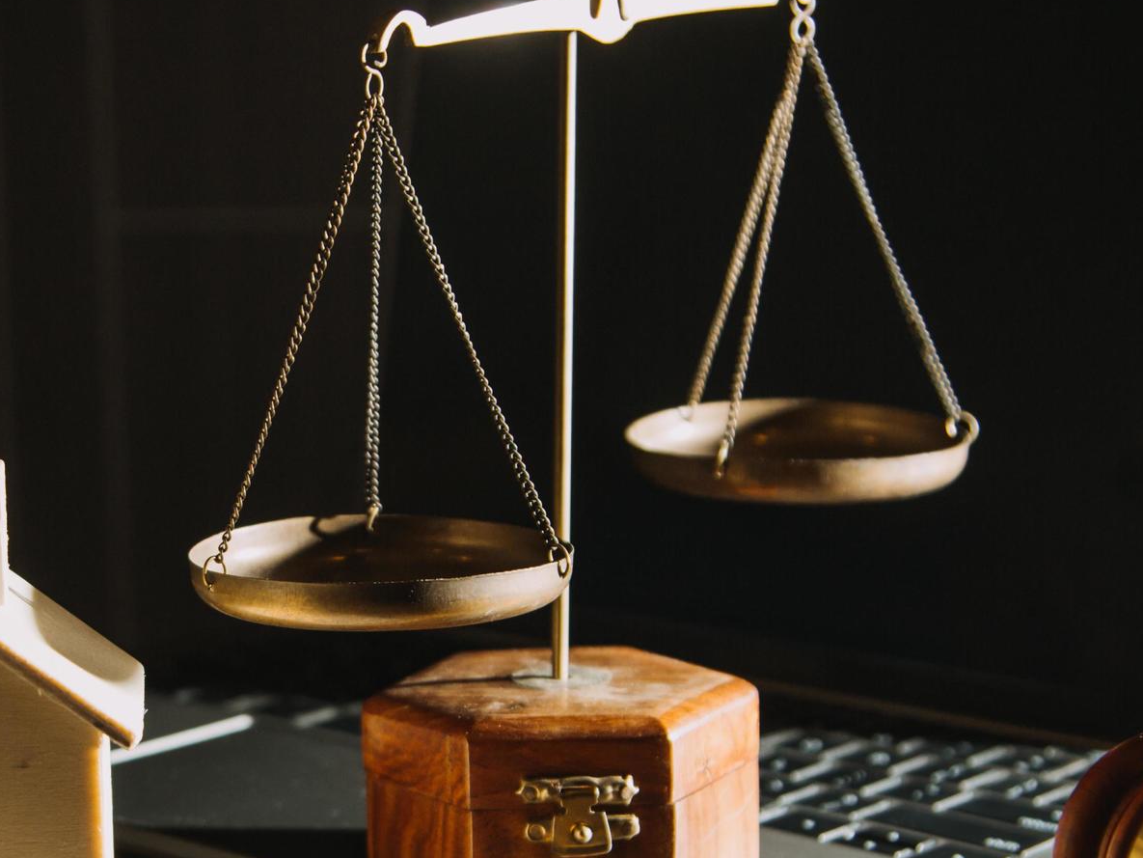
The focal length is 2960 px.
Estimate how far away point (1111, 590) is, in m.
0.698
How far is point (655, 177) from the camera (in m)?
0.782
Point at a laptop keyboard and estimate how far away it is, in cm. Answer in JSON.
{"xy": [827, 785], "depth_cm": 64.3}
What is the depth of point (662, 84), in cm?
77.9
